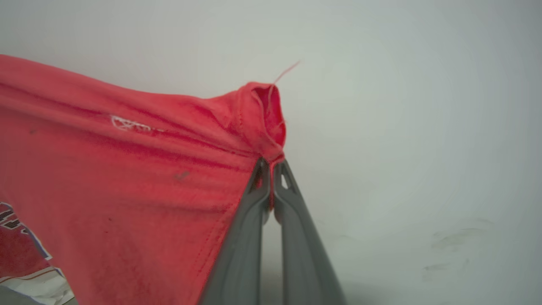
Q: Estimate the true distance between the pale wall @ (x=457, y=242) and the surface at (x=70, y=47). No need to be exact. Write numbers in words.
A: seventy centimetres
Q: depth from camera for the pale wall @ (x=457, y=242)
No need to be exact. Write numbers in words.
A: thirty-nine centimetres
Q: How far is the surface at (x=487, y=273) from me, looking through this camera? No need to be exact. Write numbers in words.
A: forty-four centimetres
